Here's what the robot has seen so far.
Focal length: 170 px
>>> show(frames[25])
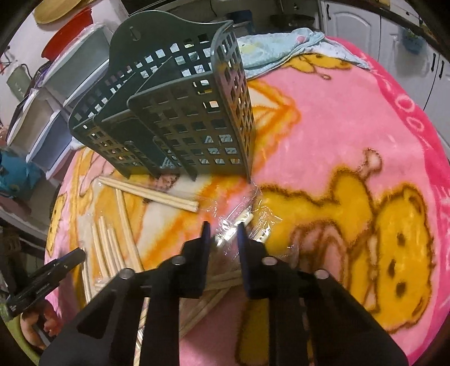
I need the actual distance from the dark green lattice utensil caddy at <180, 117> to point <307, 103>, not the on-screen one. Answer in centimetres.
Approx. 16.6 cm.
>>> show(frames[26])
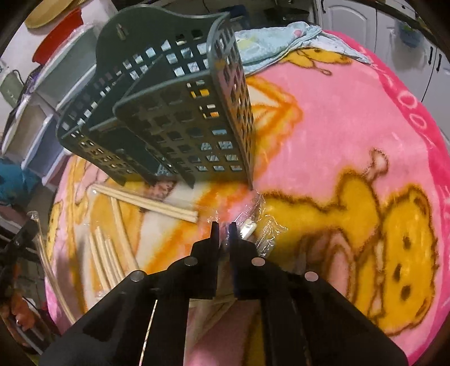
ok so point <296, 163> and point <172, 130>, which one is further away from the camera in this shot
Point <296, 163>.
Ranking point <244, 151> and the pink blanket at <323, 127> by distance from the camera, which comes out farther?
The pink blanket at <323, 127>.
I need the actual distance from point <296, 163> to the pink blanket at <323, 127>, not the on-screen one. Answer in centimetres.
Approx. 5.6 cm.
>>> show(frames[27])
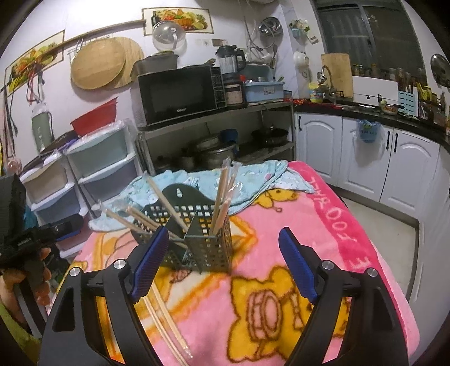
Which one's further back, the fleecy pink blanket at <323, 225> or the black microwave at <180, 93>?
The black microwave.
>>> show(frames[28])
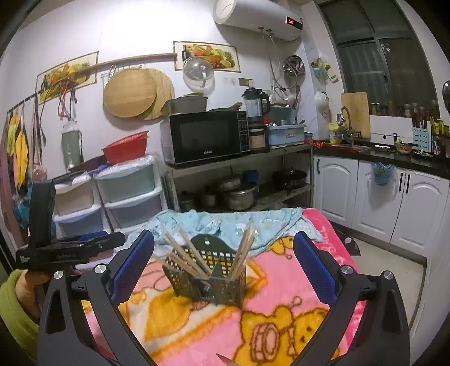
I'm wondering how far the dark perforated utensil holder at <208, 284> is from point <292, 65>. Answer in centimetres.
Approx. 187.8 cm.
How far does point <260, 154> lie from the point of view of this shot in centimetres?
Approx. 106.7 cm.
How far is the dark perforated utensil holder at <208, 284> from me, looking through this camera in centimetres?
Approx. 31.8 cm.
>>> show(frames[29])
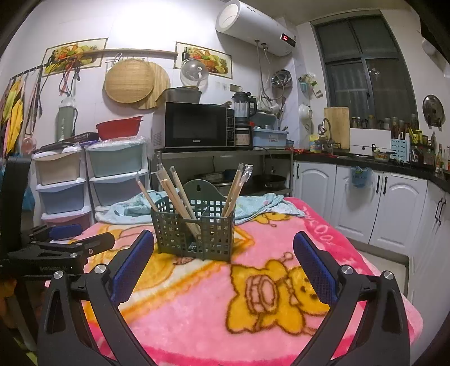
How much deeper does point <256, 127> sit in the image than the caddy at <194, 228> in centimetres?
Approx. 98.5 cm.
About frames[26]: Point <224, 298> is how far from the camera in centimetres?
Approx. 10.9 cm.
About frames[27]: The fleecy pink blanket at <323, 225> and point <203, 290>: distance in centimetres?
Approx. 29.8 cm.
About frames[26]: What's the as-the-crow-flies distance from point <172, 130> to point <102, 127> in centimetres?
Approx. 5.7 cm.
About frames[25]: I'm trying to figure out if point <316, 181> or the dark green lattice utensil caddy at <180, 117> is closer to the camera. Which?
The dark green lattice utensil caddy at <180, 117>.
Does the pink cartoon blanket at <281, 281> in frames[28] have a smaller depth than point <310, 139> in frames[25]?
No.
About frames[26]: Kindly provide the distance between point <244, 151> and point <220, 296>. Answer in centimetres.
Approx. 10.7 cm.
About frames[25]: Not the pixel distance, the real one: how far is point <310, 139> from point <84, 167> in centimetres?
Approx. 41.2 cm.
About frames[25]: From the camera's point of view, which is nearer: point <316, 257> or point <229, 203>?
Point <316, 257>.
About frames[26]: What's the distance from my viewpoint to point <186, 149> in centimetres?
Approx. 11.4 cm.
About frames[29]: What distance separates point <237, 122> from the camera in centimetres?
Approx. 115.5 cm.
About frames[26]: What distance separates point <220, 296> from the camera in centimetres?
Approx. 11.1 cm.
